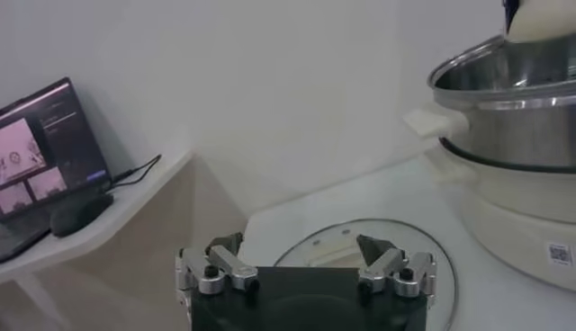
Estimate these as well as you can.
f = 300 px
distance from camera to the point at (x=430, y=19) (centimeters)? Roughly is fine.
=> 55 cm
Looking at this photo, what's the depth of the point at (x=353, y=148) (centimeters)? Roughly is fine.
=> 66 cm
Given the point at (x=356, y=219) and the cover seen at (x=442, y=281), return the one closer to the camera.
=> the cover seen at (x=442, y=281)
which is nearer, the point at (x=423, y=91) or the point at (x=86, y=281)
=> the point at (x=423, y=91)
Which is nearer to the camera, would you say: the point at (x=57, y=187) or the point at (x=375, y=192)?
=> the point at (x=375, y=192)
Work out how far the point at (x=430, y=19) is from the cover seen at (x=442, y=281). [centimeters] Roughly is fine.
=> 46 cm
